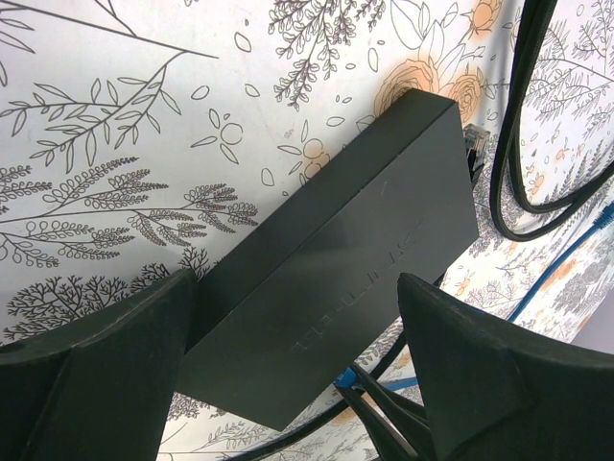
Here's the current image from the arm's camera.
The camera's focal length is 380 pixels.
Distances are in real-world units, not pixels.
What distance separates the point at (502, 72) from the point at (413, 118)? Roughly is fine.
3 in

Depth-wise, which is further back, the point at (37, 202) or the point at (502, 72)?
the point at (502, 72)

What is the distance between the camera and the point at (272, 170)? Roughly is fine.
6 in

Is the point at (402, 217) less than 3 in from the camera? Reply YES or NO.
NO

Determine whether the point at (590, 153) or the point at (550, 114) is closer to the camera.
the point at (550, 114)

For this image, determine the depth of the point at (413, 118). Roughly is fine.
6 in

